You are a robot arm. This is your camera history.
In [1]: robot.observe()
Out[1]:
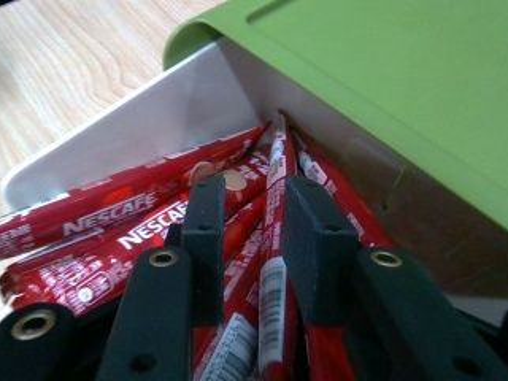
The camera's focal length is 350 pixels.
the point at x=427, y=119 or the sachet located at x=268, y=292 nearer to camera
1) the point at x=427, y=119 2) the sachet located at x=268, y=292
2)
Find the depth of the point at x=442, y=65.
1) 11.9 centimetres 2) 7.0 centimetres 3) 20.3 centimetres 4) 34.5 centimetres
1)
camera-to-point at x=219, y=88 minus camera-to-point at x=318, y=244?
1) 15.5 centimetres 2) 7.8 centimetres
2)
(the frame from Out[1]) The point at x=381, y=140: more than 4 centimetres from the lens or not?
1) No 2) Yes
2)
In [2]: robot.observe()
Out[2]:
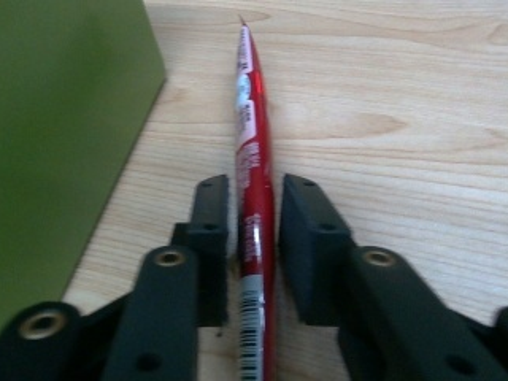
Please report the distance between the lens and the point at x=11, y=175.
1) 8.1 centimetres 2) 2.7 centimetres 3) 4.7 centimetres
1)
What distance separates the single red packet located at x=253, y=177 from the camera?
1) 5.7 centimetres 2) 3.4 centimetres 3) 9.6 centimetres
3)
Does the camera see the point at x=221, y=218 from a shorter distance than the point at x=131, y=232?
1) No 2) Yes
2)
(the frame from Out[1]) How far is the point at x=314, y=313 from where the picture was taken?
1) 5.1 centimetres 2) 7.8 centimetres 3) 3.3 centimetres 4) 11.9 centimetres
2)
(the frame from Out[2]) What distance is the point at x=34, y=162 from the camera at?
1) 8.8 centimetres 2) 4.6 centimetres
1)
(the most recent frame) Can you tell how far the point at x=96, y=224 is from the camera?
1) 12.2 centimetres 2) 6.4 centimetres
1)
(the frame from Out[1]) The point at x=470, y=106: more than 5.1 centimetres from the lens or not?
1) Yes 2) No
1)
